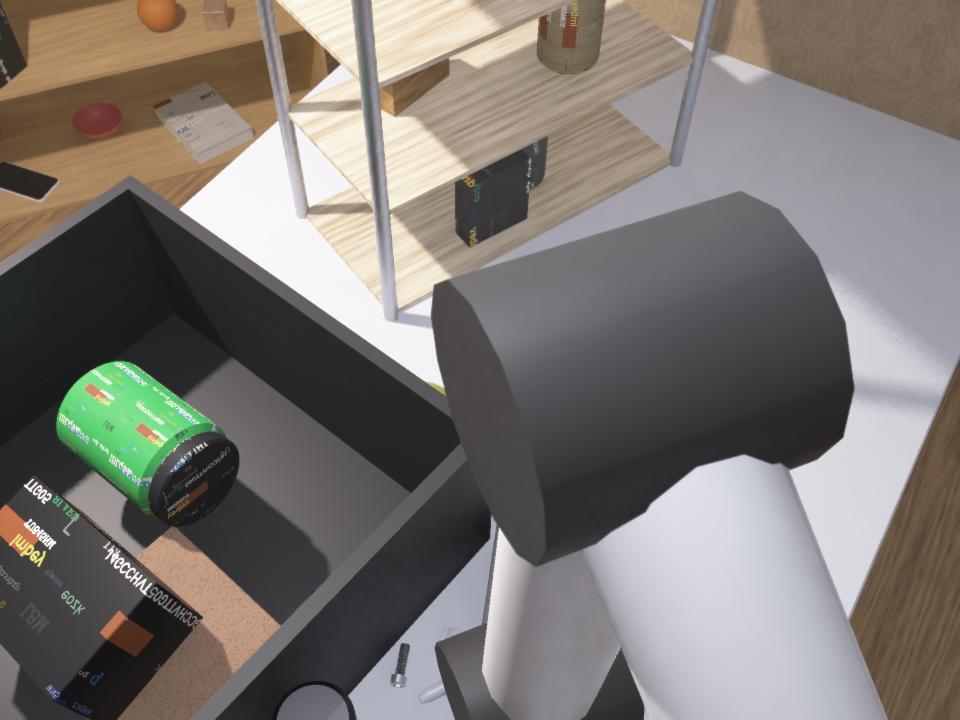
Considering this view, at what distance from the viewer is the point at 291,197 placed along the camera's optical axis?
1.088 m

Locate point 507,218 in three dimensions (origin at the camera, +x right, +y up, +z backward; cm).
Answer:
(2.8, 14.6, -104.3)

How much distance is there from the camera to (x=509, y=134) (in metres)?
0.942

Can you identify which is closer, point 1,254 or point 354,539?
point 354,539

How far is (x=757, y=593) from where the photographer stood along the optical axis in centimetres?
27.3

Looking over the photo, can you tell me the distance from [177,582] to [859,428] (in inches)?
23.74

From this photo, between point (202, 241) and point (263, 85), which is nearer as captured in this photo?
point (202, 241)

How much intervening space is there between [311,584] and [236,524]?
0.285 feet

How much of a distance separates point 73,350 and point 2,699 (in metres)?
0.299

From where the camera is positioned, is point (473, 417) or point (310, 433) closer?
point (473, 417)

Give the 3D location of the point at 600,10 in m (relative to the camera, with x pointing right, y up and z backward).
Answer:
(0.112, 0.325, -0.942)

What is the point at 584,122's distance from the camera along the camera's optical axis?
1157 millimetres

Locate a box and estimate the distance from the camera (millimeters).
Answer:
(492, 198), 1004 millimeters

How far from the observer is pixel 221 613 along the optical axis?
0.734 meters

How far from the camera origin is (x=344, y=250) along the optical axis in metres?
1.037

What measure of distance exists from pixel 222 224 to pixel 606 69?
42.5cm

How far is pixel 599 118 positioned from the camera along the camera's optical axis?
1.161 m

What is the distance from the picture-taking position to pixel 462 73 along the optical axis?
99.3 centimetres
